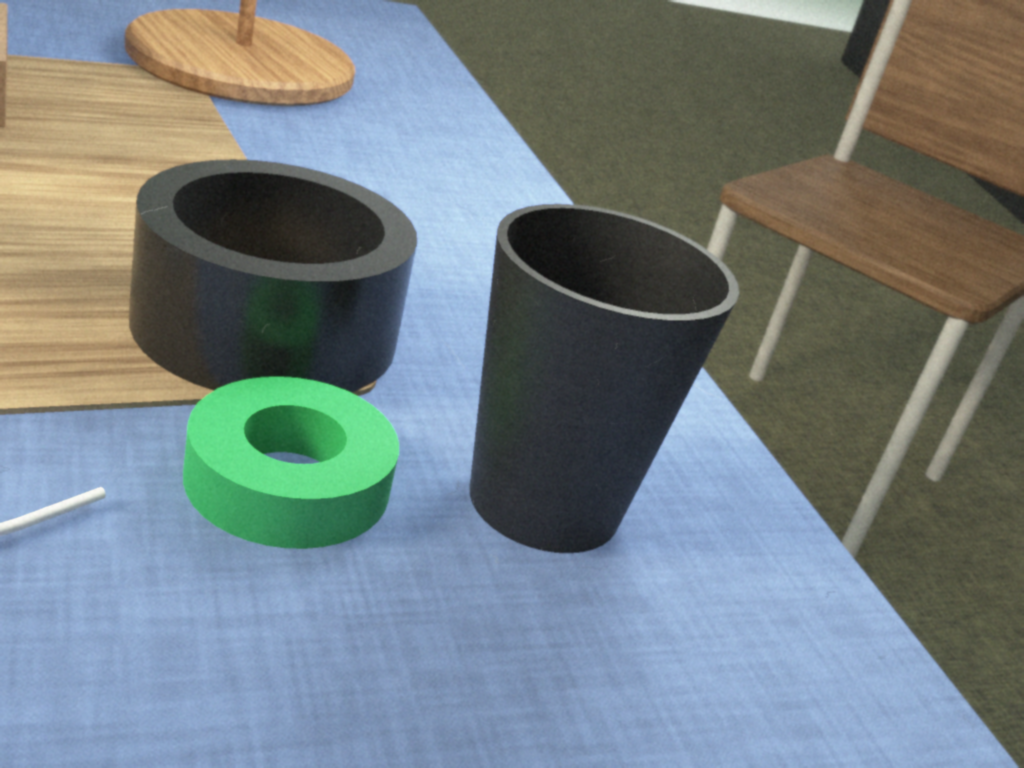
Looking through the camera, the cup at pixel (586, 367) is about 32.4 cm away.
Looking through the camera, the surface at (54, 518) is about 33.0 cm away.
Looking through the camera, the surface at (612, 383) is about 32.7 cm away.
Looking through the camera, the surface at (717, 296) is about 35.3 cm away.
Looking through the camera, the surface at (828, 532) is about 41.5 cm away.
Looking through the camera, the surface at (242, 71) is about 64.9 cm away.
The surface at (641, 31) appears at a camera distance of 466.5 cm.
In camera coordinates, the surface at (721, 241) has a depth of 178.9 cm.
